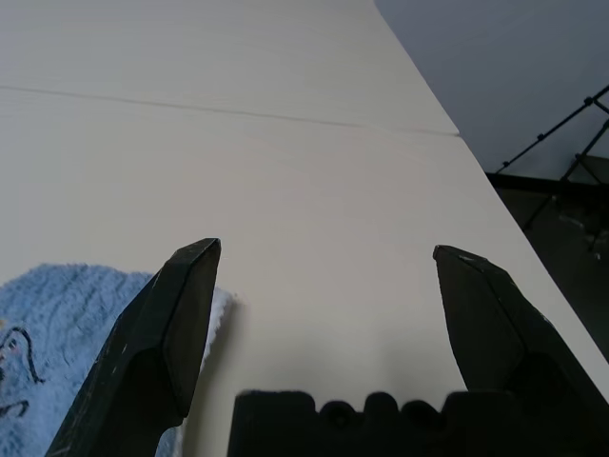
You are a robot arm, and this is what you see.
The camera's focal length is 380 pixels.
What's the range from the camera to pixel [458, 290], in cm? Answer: 11.0
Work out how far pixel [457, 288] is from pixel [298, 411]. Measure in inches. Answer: 2.7
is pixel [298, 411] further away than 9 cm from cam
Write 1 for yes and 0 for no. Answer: 0
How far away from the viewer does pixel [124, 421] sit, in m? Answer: 0.066
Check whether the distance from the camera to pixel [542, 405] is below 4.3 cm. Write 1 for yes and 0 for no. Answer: 0
